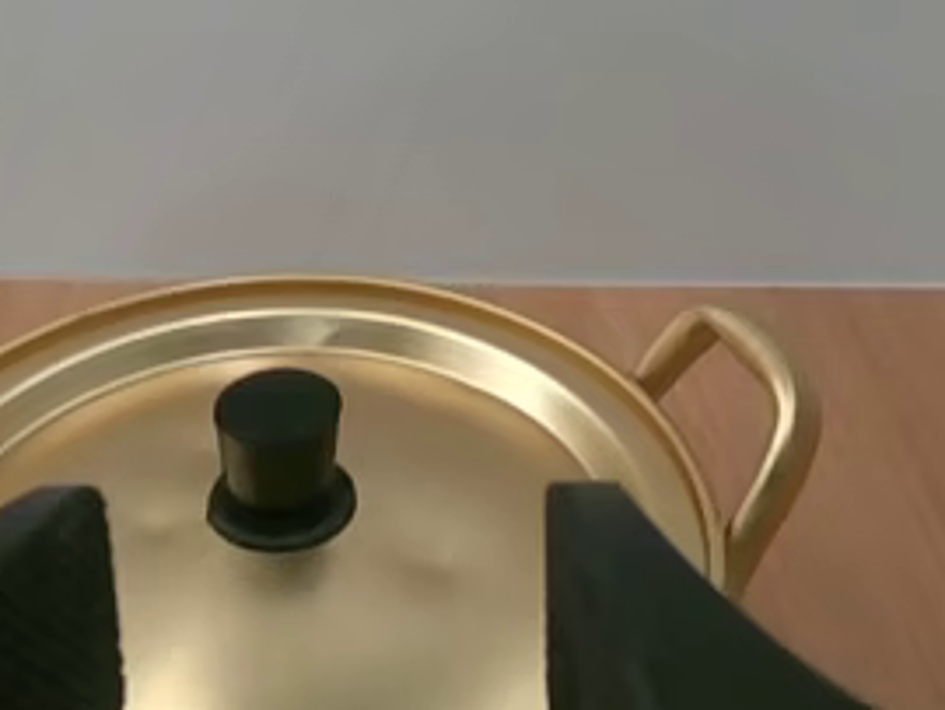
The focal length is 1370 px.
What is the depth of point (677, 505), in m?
0.263
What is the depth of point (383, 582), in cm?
23.8
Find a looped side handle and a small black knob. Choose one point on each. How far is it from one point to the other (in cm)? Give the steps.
Looped side handle: at (705, 323), depth: about 28.4 cm
Small black knob: at (285, 498), depth: about 24.1 cm
Difference in the image plane: about 8.6 cm
Depth difference = 28.4 - 24.1 = 4.3 cm
Total distance = sqrt(difference in the image plane^2 + depth difference^2) = sqrt(8.6^2 + 4.3^2) = 9.6 cm
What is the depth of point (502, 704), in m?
0.220
